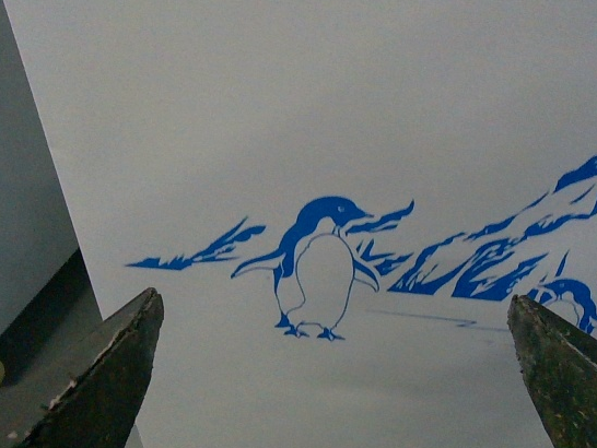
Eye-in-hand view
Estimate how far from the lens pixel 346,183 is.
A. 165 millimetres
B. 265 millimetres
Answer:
B
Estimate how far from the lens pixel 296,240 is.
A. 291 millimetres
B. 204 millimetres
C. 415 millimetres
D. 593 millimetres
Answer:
A
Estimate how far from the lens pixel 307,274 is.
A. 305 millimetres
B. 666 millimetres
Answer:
A
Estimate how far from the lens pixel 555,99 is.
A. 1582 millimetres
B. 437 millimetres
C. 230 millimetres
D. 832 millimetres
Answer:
C
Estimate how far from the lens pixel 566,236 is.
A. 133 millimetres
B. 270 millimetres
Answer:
B
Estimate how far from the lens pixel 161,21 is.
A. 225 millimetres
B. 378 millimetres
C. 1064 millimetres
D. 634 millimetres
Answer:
A
